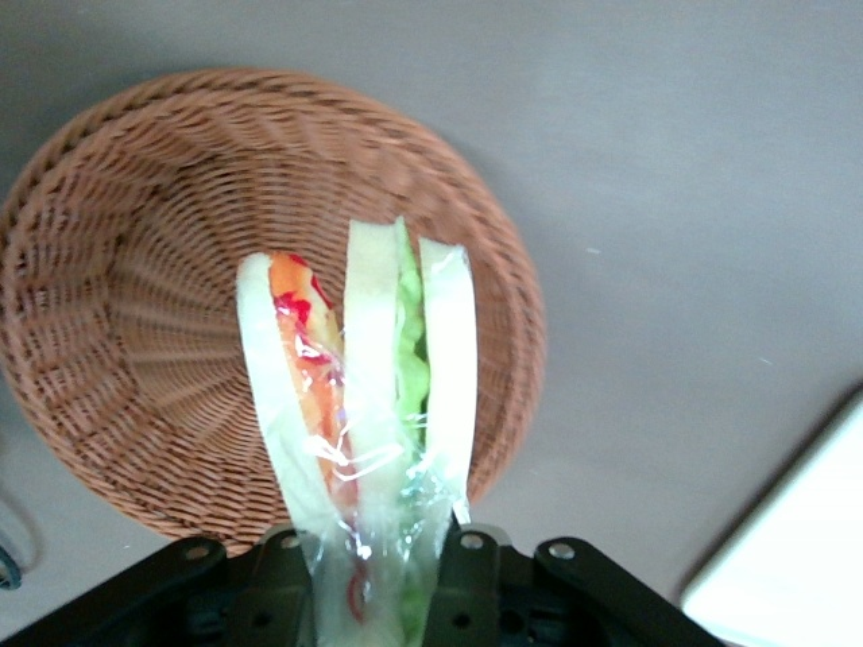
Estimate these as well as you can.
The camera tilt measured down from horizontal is 67°.
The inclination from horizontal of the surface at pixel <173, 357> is 2°.
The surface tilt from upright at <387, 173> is 32°.
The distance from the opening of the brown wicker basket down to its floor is 4cm.
